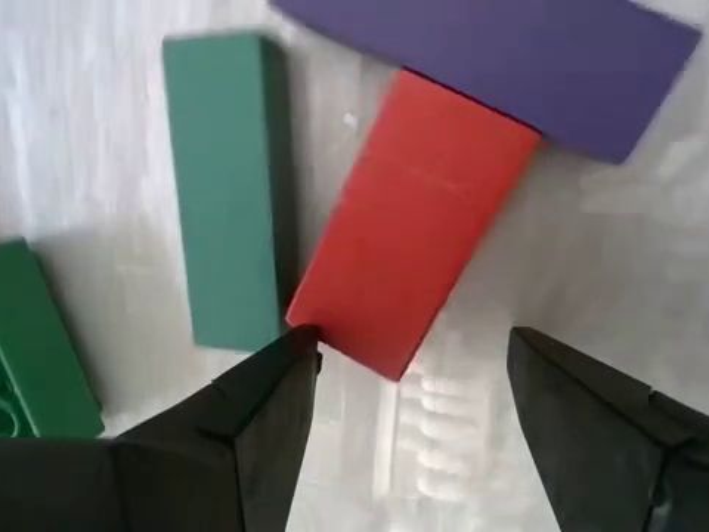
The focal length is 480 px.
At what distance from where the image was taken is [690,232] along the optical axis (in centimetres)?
9.9

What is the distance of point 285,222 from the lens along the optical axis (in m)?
0.114

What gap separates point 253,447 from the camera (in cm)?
6.7

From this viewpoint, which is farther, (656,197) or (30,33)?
(30,33)

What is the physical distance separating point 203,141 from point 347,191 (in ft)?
0.119

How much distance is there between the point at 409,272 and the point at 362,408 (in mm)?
49

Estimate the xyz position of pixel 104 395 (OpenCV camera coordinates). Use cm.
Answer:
(-8.0, 4.2, 15.3)

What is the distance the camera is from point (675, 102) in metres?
0.094

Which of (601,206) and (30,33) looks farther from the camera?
(30,33)

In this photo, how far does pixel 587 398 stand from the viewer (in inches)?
2.89

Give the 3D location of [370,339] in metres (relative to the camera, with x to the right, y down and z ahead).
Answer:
(0.003, 0.016, 0.104)

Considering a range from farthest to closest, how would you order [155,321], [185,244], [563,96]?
[155,321] → [185,244] → [563,96]

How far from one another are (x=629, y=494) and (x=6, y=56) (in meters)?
0.177

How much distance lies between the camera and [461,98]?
89 millimetres

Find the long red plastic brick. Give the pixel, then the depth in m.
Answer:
(414, 222), 0.096 m

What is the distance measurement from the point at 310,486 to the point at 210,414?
8.6 centimetres

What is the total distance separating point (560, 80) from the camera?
0.281 ft

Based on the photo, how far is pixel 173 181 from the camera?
12.8 cm
